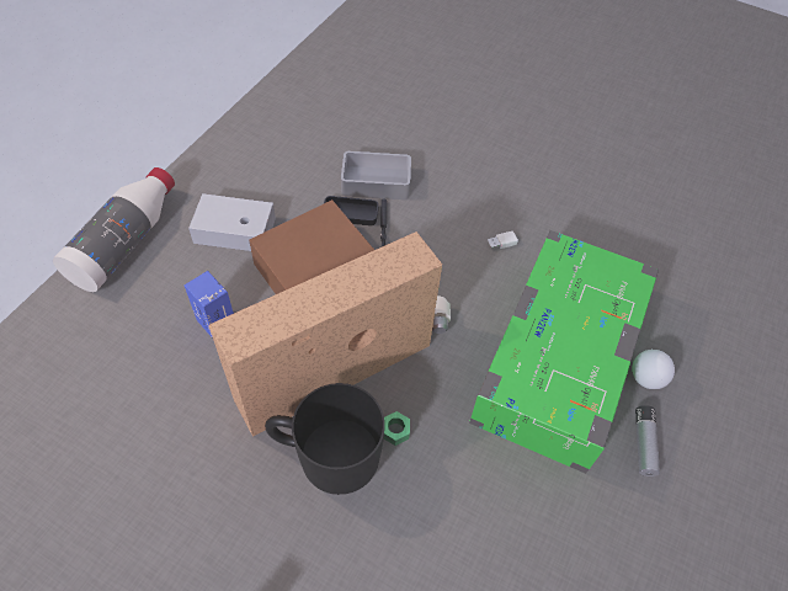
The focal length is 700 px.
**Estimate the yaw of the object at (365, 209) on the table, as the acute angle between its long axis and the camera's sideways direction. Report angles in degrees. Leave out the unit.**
6

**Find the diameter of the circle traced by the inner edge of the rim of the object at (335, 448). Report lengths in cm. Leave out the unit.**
8

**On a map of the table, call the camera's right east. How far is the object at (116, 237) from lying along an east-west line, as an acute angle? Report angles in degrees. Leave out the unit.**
65

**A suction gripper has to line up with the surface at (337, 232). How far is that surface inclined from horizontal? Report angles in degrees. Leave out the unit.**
0

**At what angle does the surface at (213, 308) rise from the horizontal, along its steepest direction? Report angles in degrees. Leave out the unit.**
89

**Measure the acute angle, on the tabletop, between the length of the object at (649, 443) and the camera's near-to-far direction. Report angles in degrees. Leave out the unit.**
5

